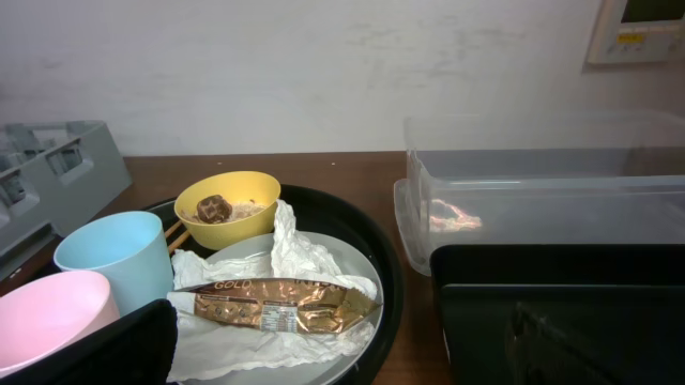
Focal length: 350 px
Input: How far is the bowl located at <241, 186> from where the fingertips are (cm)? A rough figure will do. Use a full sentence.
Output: The separation between the fingertips and the bowl located at <241, 186> measures 39 centimeters.
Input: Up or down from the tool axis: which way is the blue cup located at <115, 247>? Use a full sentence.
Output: For pointing at the blue cup located at <115, 247>, the required vertical shift in the gripper frame is down.
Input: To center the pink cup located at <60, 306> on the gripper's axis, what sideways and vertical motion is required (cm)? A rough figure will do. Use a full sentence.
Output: The sideways and vertical offset from the gripper's axis to the pink cup located at <60, 306> is 19 centimeters to the left and 10 centimeters down.
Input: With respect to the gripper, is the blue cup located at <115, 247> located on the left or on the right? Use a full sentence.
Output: The blue cup located at <115, 247> lies to the gripper's left.
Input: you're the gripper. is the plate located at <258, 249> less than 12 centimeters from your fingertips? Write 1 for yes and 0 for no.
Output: 0
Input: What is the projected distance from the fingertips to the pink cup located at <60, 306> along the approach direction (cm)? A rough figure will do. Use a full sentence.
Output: Only counting the approach direction, the pink cup located at <60, 306> is forward of the fingertip plane by 11 centimeters.
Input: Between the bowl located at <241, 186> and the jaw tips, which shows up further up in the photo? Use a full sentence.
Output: The bowl located at <241, 186> is further up in the photo.
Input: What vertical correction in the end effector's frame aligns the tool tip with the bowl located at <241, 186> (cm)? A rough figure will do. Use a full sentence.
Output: The TCP, moving up or down in the gripper's own frame to center on the bowl located at <241, 186>, needs to go 11 centimeters down.
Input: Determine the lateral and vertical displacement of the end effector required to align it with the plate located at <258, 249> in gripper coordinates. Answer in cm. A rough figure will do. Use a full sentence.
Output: Aligning the claw with the plate located at <258, 249> in the gripper's own frame takes 9 centimeters to the left and 14 centimeters down.
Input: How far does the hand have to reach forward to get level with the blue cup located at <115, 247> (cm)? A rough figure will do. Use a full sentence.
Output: Depth-wise, along the approach, the blue cup located at <115, 247> lies in front of the fingers by 19 centimeters.
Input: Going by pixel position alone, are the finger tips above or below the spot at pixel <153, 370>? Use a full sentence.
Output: In the photo, the finger tips are above the spot at pixel <153, 370>.
